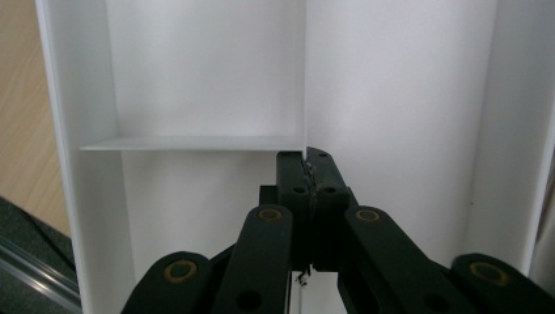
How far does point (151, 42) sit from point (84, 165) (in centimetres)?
7.9

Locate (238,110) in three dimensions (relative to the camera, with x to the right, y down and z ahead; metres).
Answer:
(-0.023, -0.028, 0.171)

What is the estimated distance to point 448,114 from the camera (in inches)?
6.67

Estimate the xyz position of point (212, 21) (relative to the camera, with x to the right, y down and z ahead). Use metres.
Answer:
(-0.037, -0.078, 0.163)

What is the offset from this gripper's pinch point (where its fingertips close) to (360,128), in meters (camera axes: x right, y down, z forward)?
(0.040, -0.025, 0.058)

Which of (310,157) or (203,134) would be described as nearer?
(310,157)

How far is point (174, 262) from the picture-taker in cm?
6.0

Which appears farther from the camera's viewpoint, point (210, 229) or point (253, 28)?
point (210, 229)

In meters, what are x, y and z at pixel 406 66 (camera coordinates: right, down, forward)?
(0.075, -0.053, 0.165)

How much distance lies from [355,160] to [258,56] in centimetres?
8.5

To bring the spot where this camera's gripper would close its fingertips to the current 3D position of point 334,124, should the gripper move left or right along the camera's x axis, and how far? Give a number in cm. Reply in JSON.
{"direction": "right", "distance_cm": 2.5}

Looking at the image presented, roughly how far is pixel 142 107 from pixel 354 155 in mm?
132

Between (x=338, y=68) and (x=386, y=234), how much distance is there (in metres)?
0.120

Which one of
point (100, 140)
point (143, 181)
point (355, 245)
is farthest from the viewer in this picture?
point (143, 181)

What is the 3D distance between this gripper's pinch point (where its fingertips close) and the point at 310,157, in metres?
0.015

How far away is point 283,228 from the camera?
0.231ft

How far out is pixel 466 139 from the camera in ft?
0.564

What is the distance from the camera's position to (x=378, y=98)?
0.168 m

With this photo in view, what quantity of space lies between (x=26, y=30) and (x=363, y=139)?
1.067 feet

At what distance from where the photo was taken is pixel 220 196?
0.180 metres

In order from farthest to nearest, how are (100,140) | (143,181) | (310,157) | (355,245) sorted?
(143,181), (100,140), (310,157), (355,245)

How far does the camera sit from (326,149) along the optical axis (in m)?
0.173

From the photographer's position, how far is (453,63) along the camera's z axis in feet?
0.540

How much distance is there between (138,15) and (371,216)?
6.62 inches

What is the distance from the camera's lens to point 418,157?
0.174m

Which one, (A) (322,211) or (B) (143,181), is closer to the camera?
(A) (322,211)

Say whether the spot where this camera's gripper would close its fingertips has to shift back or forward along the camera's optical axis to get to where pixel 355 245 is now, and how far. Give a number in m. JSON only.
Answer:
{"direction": "back", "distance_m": 0.045}
